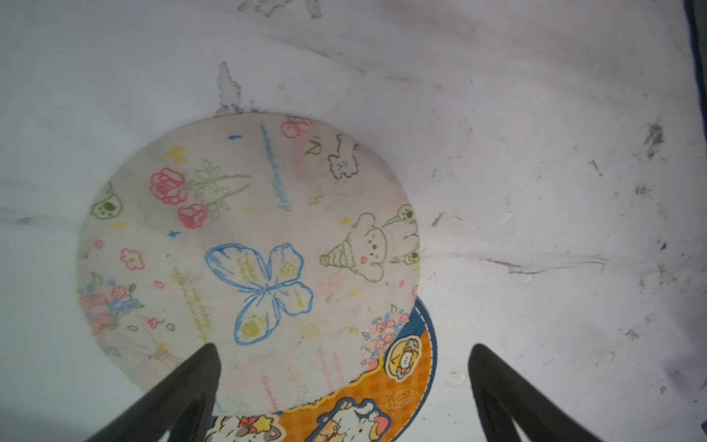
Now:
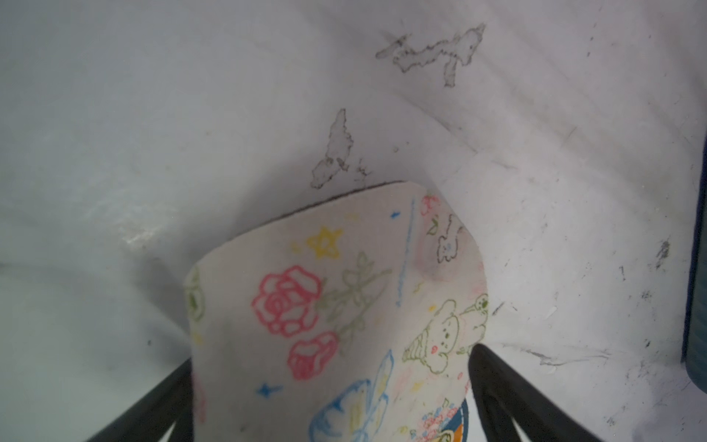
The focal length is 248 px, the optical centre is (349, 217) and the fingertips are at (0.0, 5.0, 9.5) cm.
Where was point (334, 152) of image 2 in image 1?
[227, 100]
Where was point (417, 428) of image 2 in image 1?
[369, 331]
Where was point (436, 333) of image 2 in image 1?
[361, 245]
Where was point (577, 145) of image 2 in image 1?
[486, 40]
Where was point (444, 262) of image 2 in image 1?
[344, 178]
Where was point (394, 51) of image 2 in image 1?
[253, 1]
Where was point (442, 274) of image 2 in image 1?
[346, 190]
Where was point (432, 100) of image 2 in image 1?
[303, 34]
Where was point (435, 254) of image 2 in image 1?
[329, 171]
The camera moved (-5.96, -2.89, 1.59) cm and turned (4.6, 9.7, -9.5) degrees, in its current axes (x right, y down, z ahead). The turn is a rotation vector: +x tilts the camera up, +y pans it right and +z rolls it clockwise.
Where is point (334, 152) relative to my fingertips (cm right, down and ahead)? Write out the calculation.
Match in image 1: (227, 100)
Lens distortion: small
Without the rotation = (227, 100) rotated by (-4.6, -9.7, 9.5) degrees = (198, 91)
Parallax in x = 198 - 334 = -136 px
Pixels from centre = 198 - 349 = -151 px
Depth = (focal length * move right - pixels from centre * move ahead) / parallax = (248 * (-5.96) - (-151) * 1.59) / (-136) = (-1478.08 - (-240.09)) / (-136) = -1237.99 / (-136) = 9.1 cm
Right of the camera ~ -0.6 cm
Down from the camera ~ -2.2 cm
From the fingertips = (right, down, depth) - fingertips = (-0.6, -2.2, 9.1) - (0.0, 5.0, 9.5) = (-0.6, -7.2, -0.4) cm
Is that point where the fingertips would close? no
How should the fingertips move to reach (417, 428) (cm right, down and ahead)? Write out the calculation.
Match in image 1: (369, 331)
Lens distortion: small
Without the rotation = (369, 331) rotated by (-4.6, -9.7, 9.5) degrees = (305, 355)
Parallax in x = 305 - 417 = -112 px
Pixels from centre = 305 - 349 = -44 px
Depth = (focal length * move right - pixels from centre * move ahead) / parallax = (248 * (-5.96) - (-44) * 1.59) / (-112) = (-1478.08 - (-69.96)) / (-112) = -1408.12 / (-112) = 12.6 cm
Right of the camera ~ 3.4 cm
Down from the camera ~ 10.0 cm
From the fingertips = (right, down, depth) - fingertips = (3.4, 10.0, 12.6) - (0.0, 5.0, 9.5) = (3.4, 5.0, 3.1) cm
Is that point where the fingertips would close? no
